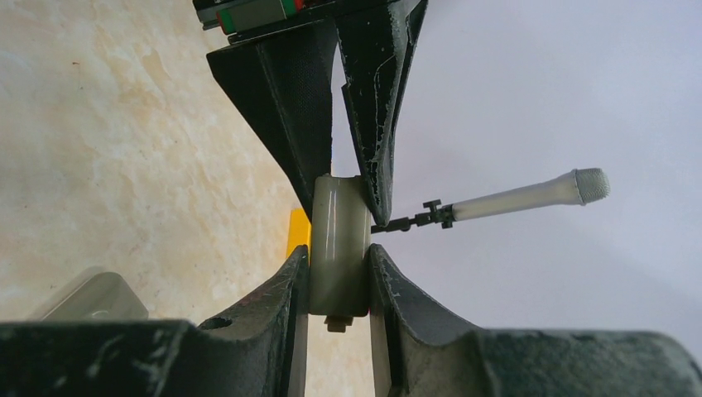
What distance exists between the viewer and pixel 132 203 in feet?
0.899

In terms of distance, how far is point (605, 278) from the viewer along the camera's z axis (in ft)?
2.223

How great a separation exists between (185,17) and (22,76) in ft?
0.699

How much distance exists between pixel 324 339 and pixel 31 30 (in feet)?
1.575

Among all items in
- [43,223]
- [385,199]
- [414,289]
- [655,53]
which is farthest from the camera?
[655,53]

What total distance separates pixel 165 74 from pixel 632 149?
2.492ft

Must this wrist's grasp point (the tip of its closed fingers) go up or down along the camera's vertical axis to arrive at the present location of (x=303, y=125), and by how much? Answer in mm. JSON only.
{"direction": "up", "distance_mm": 50}

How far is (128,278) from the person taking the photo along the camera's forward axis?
25.7 cm

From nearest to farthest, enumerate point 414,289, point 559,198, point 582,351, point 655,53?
point 582,351 → point 414,289 → point 559,198 → point 655,53

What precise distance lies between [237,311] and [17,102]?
0.776 ft

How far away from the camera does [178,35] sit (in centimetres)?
37.2

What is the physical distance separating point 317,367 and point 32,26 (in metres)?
0.472

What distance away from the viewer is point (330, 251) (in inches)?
5.47

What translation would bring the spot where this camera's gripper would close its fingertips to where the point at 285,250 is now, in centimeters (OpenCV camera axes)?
(-8.6, 4.7, 34.2)

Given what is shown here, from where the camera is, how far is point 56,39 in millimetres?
245

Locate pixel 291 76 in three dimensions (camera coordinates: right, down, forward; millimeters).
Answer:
(-23, -47, 135)

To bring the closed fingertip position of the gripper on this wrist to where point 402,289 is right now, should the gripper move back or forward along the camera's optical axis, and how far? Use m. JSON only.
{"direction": "back", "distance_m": 0.054}

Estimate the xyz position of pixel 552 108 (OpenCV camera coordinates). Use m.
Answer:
(0.381, -0.174, 0.671)

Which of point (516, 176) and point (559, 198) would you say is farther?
point (516, 176)

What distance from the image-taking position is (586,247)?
26.80 inches

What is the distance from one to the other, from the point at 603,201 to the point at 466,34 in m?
0.412

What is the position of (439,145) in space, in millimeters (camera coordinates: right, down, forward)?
(182, -114, 734)

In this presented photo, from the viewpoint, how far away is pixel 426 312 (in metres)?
0.080

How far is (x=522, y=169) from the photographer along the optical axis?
2.282ft

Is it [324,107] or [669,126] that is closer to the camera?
[324,107]

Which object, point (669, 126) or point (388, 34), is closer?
point (388, 34)

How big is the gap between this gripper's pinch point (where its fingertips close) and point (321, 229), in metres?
0.014
